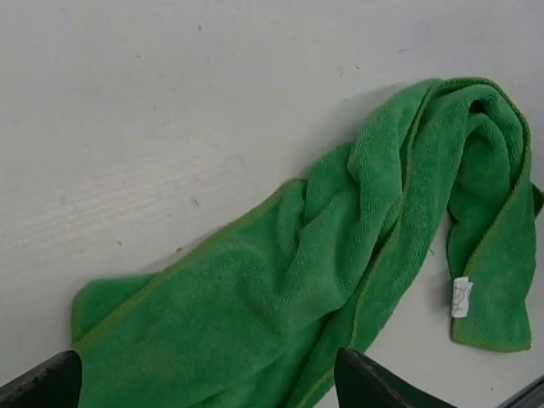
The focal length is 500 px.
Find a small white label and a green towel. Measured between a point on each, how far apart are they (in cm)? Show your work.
Small white label: pixel (462, 287), depth ≈ 34.4 cm
Green towel: pixel (209, 352), depth ≈ 25.9 cm
Gap across the image ≈ 17.3 cm
Depth gap = 34.4 - 25.9 = 8.5 cm
Straight-line distance = √(gap across the image² + depth gap²) = √(17.3² + 8.5²) = 19.3 cm
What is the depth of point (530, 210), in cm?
35.4
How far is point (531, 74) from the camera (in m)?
0.42
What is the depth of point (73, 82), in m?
0.26
